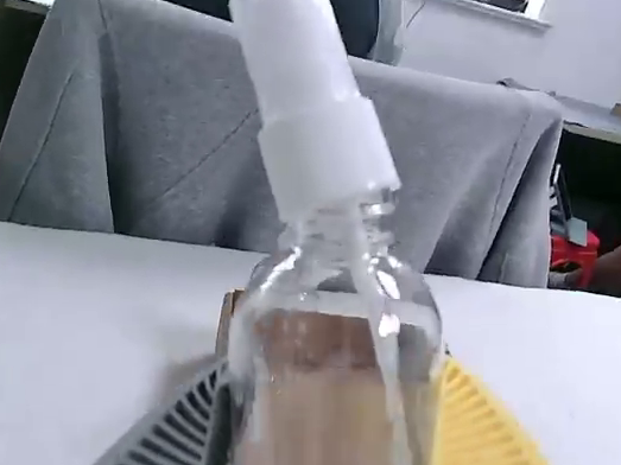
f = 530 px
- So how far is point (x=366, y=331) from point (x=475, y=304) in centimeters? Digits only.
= 44.8
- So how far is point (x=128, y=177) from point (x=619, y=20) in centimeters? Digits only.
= 274.8
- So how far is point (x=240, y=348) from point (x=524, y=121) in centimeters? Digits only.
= 46.1
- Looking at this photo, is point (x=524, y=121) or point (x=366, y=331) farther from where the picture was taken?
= point (x=524, y=121)
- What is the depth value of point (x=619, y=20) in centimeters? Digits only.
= 250.7
